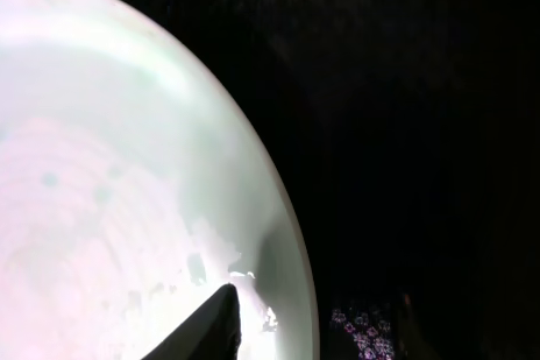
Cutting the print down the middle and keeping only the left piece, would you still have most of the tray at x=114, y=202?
yes
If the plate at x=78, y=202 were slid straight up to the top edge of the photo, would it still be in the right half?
no
